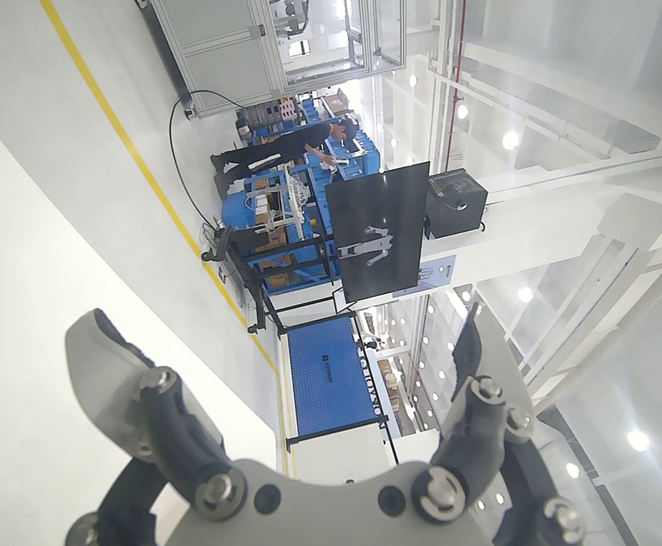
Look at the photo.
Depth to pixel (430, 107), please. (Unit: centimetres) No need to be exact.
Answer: 547 centimetres
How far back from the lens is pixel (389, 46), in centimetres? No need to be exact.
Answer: 284 centimetres
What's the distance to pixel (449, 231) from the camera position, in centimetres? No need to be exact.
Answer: 353 centimetres
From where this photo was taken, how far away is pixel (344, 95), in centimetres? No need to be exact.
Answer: 581 centimetres
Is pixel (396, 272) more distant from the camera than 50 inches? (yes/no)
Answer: yes
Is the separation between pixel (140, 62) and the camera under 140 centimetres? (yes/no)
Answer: no
